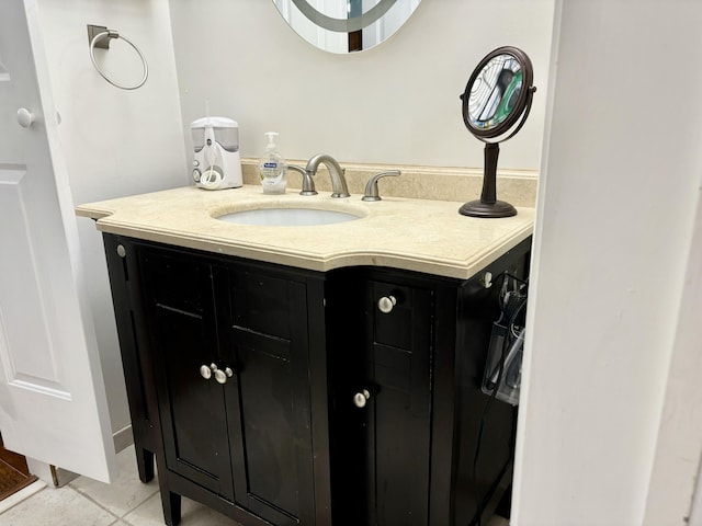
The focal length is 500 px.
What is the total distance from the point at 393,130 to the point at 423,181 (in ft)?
0.57

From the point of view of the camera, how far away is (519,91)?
99 cm

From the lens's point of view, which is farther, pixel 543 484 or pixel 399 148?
pixel 399 148

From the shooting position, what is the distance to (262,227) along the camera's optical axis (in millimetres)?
1043

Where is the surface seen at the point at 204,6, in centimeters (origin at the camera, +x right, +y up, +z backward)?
(-47, 83, -160)

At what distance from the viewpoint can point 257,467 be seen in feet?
3.65

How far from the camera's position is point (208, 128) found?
1.50 metres

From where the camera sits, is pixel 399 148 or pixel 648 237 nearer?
pixel 648 237

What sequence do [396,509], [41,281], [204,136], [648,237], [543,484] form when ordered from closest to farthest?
1. [648,237]
2. [543,484]
3. [396,509]
4. [41,281]
5. [204,136]

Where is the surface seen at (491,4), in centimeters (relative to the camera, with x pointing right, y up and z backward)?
(33, 61, -117)

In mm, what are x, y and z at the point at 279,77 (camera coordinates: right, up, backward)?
(-221, 572, -1534)

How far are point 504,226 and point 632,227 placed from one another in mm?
735

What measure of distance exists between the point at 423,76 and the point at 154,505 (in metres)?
1.43

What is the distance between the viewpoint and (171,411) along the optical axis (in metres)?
1.24

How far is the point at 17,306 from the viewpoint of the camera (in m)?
1.32

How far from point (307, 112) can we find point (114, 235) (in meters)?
0.67

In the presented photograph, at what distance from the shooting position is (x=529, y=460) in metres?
0.37

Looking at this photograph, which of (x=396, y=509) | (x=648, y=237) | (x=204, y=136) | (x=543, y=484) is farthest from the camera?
(x=204, y=136)

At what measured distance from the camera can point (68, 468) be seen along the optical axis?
1421 mm

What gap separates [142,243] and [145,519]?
0.82m

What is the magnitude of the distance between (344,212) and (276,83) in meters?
0.52

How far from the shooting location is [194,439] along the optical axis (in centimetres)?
122

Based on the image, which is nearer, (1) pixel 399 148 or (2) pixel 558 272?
(2) pixel 558 272
